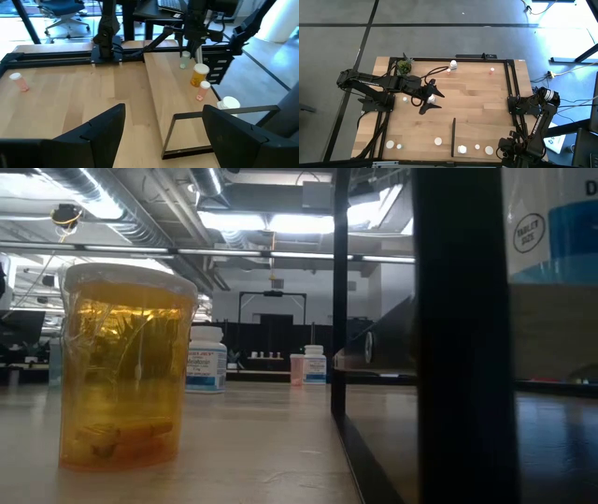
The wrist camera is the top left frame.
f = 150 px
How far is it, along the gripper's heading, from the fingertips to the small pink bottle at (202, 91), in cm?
30.1 centimetres

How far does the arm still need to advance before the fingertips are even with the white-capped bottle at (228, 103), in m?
0.212 metres

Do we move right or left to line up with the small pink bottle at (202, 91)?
right

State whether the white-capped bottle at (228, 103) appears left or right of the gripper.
right

